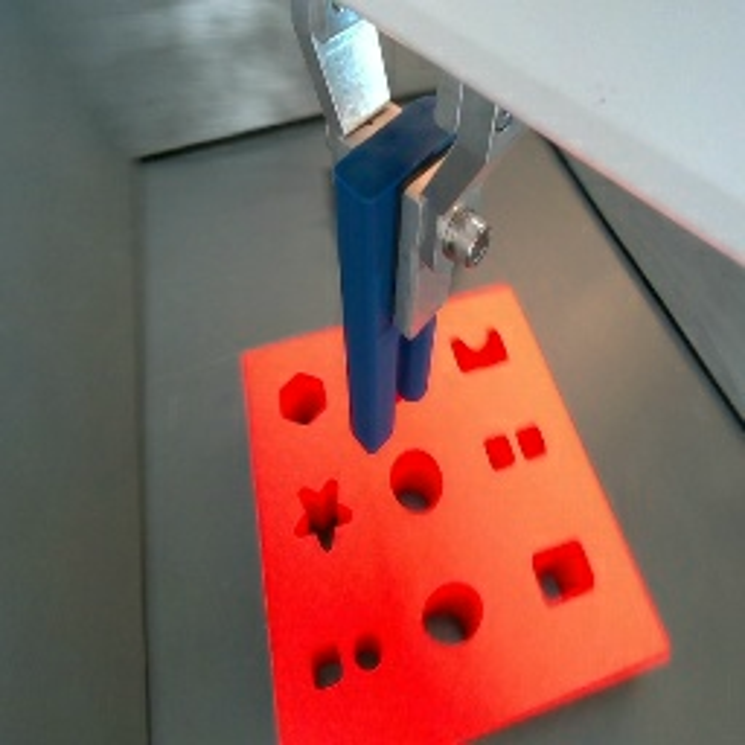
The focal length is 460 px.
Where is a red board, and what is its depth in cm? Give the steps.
Location: (472, 574)
Edge pixels: (265, 568), (598, 485)
Size in the image = √((598 - 265)² + (568 - 485)²) = 343 px
Real size ≈ 22.7 cm
Distance = focal length × real size / size in the image = 460 × 22.7 / 343 = 30.4 cm
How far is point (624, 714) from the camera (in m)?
0.294
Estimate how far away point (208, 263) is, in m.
0.473
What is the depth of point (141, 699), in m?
0.289
